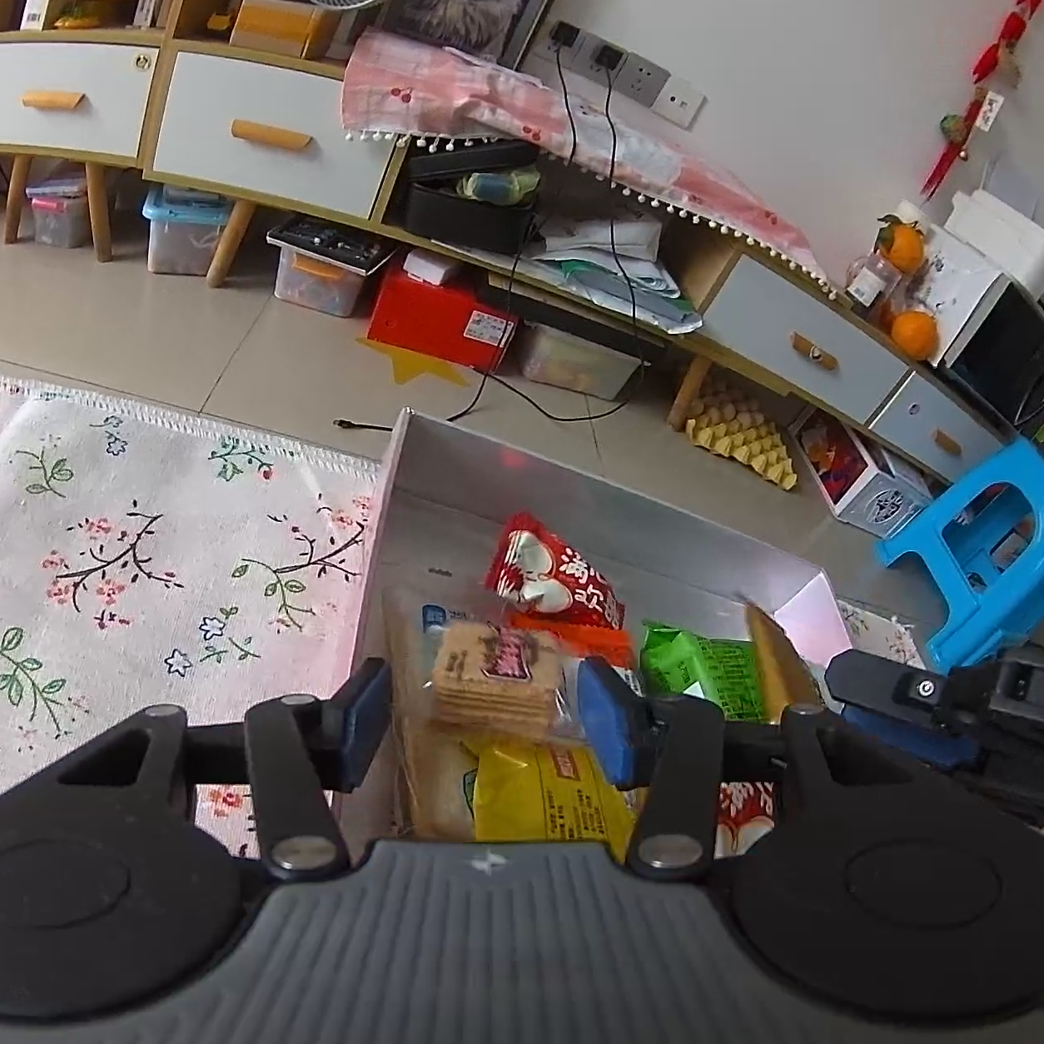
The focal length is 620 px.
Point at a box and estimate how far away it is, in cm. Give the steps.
Position in the image: (438, 320)
Opposite edges: (377, 297), (511, 336)
Apparent size = √((511 - 377)² + (336 - 297)²) = 140 px
Real size ≈ 22.2 cm
Distance from the camera = focal length × real size / apparent size = 620 × 22.2 / 140 = 98.3 cm
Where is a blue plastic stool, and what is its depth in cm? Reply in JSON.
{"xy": [997, 606], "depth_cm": 91.9}
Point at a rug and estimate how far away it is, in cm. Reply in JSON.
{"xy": [44, 560], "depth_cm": 18.5}
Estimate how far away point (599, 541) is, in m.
0.298
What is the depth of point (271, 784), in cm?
7.3
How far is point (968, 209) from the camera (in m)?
0.875
